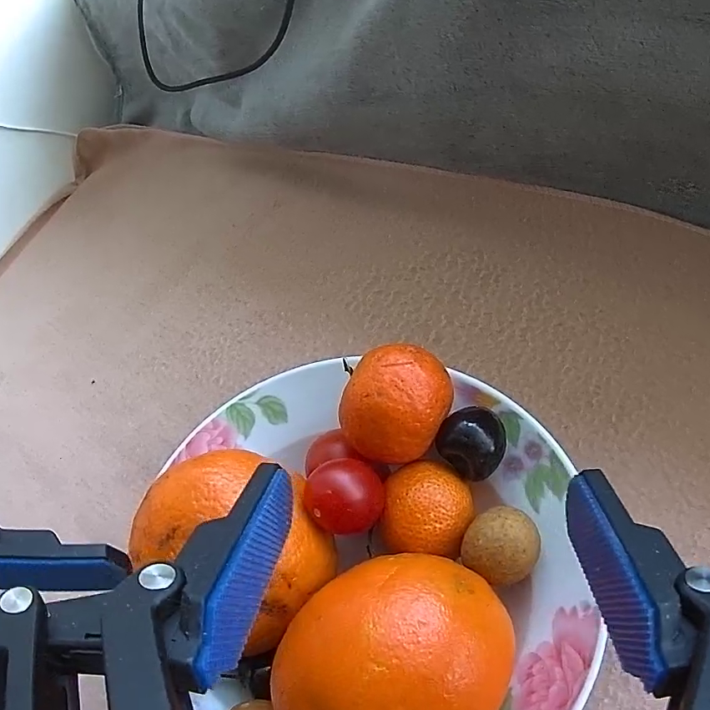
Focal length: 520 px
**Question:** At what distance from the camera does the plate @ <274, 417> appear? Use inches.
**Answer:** 8 in.

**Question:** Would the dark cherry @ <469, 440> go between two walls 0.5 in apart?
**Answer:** nope

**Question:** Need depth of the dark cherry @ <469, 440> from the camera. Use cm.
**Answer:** Looks like 16 cm.

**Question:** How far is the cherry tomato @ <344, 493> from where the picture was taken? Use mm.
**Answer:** The camera is 151 mm from the cherry tomato @ <344, 493>.

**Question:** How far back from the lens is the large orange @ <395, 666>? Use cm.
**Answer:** Looks like 11 cm.

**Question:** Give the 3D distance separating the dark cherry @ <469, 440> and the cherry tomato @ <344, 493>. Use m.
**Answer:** approx 0.04 m

